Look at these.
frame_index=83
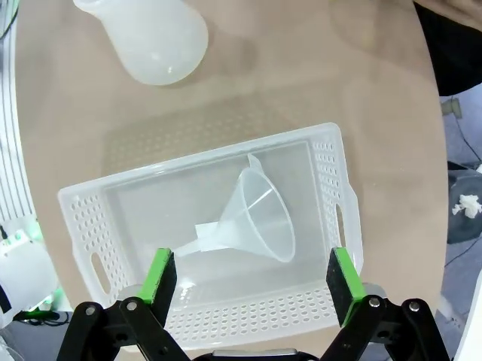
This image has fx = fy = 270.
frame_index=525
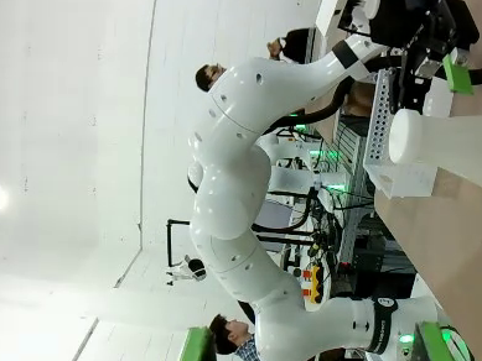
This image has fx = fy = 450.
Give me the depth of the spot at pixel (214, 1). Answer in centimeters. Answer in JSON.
{"estimate_cm": 404.1}
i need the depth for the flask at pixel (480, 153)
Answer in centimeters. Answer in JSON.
{"estimate_cm": 37.5}
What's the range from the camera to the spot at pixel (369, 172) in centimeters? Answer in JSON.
{"estimate_cm": 82.2}
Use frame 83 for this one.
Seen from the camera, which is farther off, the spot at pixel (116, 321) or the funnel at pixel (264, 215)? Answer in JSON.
{"estimate": "funnel at pixel (264, 215)"}
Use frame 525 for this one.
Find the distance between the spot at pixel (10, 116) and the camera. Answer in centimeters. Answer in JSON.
{"estimate_cm": 410.6}
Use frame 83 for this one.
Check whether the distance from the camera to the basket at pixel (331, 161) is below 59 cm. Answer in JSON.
{"estimate": true}
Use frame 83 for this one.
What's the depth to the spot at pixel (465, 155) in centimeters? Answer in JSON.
{"estimate_cm": 115.0}
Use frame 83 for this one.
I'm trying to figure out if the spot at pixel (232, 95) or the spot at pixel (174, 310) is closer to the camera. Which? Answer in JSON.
{"estimate": "spot at pixel (232, 95)"}
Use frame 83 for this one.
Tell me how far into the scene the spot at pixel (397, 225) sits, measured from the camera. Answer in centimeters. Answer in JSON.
{"estimate_cm": 32.0}
